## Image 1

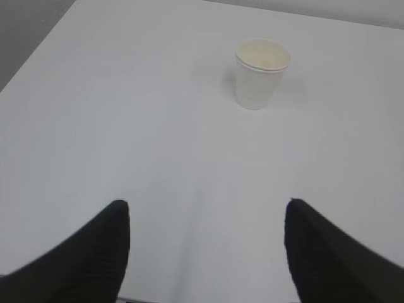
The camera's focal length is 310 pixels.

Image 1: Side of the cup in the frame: right.
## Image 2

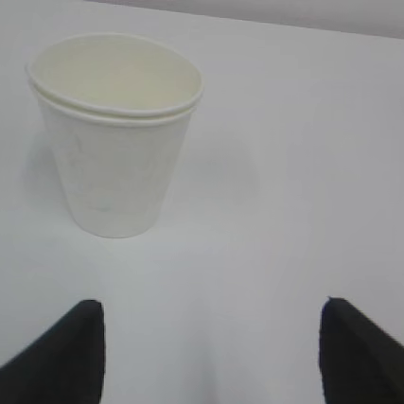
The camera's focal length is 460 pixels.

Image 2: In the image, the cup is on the left.
